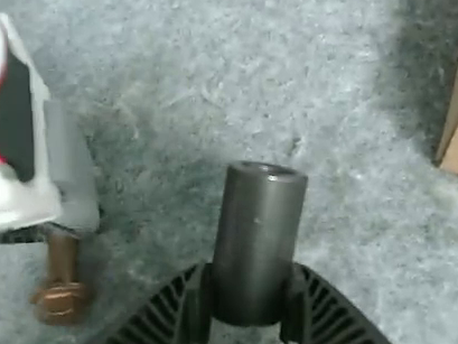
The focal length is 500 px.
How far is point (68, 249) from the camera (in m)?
0.175
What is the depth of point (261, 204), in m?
0.121
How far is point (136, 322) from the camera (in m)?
0.104
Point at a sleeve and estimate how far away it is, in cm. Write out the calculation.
Location: (260, 223)
Opposite edges: (242, 326), (269, 164)
Apparent size = √((269 − 242)² + (326 − 164)²) = 164 px
Actual size ≈ 4.1 cm
Distance from the camera = focal length × actual size ÷ apparent size = 500 × 4.1 ÷ 164 = 12.5 cm
